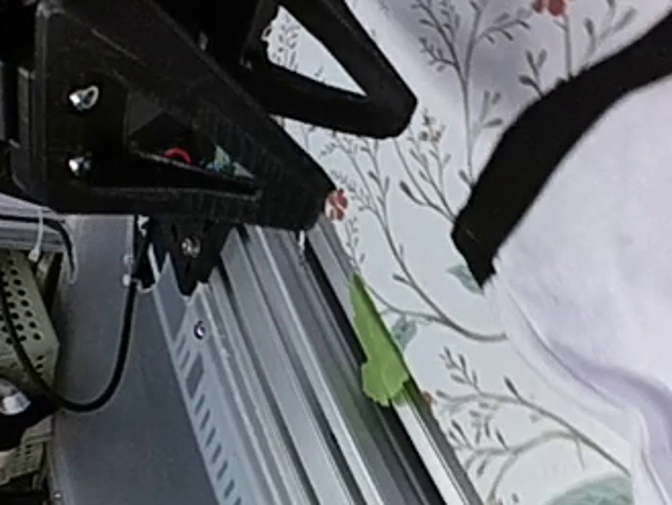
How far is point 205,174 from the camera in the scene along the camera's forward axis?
0.563 ft

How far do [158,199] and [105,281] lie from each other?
43.4 centimetres

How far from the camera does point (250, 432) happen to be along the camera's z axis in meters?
0.336

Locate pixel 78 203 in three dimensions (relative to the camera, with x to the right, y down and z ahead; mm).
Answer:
(-68, -13, 176)

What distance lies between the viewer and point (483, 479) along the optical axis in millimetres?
213

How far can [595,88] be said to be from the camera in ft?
0.523

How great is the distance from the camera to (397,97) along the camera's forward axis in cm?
19.6

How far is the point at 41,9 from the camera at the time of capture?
0.455ft

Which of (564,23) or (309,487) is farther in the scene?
(309,487)

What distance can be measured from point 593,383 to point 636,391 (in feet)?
0.038

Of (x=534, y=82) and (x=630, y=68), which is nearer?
(x=630, y=68)

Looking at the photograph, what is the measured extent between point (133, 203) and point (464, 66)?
0.418 ft

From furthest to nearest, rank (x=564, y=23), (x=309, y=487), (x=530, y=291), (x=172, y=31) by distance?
(x=309, y=487), (x=564, y=23), (x=530, y=291), (x=172, y=31)

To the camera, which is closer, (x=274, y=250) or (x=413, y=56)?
(x=413, y=56)

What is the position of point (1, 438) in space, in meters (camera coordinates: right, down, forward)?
(-0.360, 0.188, 0.667)

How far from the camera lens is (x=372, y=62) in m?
0.193

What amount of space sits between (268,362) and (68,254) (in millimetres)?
445

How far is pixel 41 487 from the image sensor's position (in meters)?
0.818

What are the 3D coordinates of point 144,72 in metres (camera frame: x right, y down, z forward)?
(-0.043, -0.039, 0.146)

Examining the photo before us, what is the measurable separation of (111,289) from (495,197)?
1.481ft

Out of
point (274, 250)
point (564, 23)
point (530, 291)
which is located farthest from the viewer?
point (274, 250)

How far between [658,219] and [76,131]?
142mm

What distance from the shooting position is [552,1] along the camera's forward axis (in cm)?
20.8
